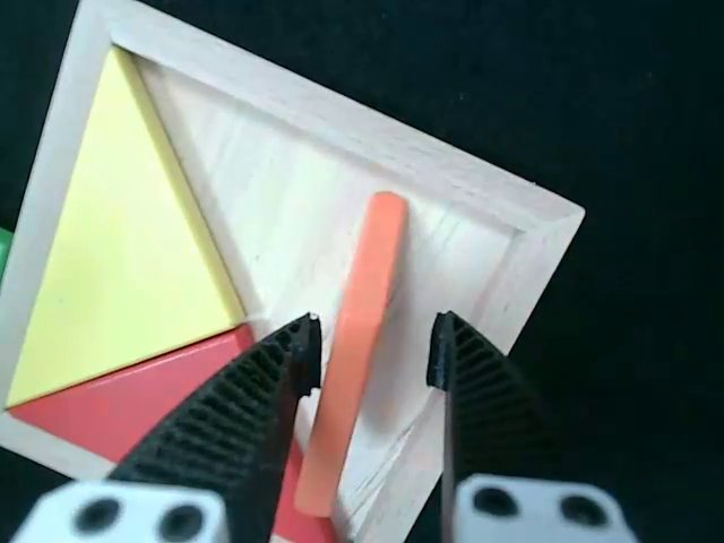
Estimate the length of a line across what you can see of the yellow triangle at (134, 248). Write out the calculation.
Real size ≈ 4.5 cm
Edge pixels: (58, 226), (226, 275)
Size in the image = √((226 − 58)² + (275 − 226)²) = 175 px
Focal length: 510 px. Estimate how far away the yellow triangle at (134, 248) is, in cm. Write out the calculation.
Distance from the camera = focal length × real size / size in the image = 510 × 4.5 / 175 = 13.1 cm
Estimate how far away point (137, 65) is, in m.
0.13
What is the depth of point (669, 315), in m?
0.13
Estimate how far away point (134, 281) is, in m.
0.14
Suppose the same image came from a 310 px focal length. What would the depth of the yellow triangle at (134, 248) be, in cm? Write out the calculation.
Distance from the camera = focal length × real size / size in the image = 310 × 4.5 / 175 = 8.0 cm
